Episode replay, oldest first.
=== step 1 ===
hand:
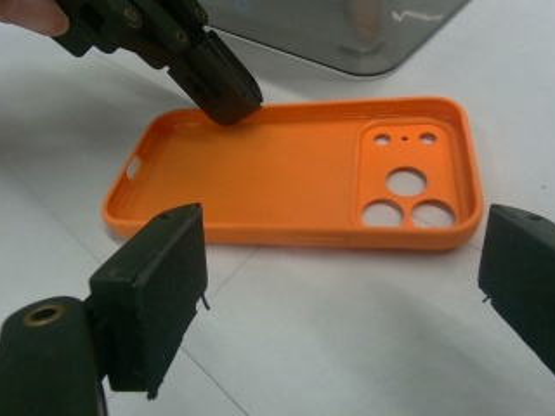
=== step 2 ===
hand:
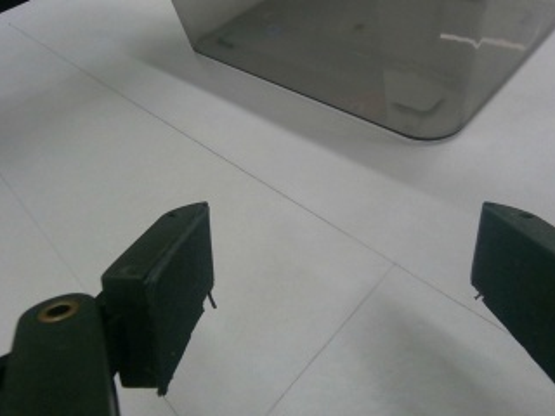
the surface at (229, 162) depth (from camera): 21 cm.
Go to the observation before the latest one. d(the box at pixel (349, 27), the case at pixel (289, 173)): 9 cm.
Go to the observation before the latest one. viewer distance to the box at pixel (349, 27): 20 cm.
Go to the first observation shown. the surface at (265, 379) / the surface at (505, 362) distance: 7 cm.
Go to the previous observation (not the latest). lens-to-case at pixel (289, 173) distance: 17 cm.
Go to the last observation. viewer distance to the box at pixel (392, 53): 16 cm.
